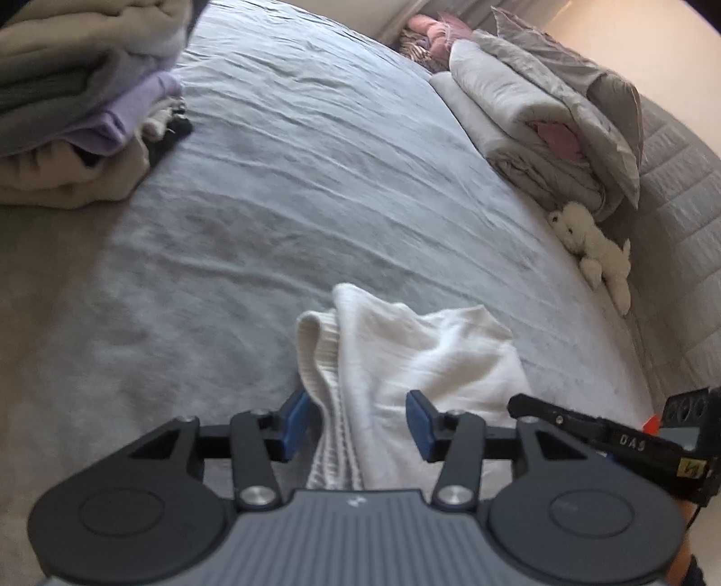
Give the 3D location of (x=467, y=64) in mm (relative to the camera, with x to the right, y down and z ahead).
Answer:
(338, -768, 769)

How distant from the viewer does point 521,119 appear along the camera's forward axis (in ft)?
1.952

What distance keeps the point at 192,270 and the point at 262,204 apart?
0.274 ft

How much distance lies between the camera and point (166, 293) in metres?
0.160

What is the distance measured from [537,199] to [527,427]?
0.850 metres

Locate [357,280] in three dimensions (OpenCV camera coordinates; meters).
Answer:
(0.001, -0.026, 0.242)

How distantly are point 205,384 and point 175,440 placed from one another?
69 millimetres

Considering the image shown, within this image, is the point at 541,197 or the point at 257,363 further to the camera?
the point at 541,197

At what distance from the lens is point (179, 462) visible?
0.067 m

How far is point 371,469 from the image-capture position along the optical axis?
137 millimetres

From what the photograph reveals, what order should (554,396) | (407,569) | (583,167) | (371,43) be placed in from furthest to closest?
(371,43), (583,167), (554,396), (407,569)

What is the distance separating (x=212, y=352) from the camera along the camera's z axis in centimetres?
16.0

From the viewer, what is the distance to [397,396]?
0.530ft

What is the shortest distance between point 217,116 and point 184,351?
24.0cm

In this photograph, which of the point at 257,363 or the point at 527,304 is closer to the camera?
the point at 257,363

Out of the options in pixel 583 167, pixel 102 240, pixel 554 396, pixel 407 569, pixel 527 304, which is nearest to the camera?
pixel 407 569

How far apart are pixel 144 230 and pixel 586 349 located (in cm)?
58.6

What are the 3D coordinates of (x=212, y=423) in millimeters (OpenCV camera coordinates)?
(-67, 49, 141)

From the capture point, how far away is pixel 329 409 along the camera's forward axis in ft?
0.528

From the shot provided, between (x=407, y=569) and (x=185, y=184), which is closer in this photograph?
(x=407, y=569)

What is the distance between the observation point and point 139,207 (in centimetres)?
17.4

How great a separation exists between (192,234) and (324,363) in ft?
0.377

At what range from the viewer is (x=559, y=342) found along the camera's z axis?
401mm
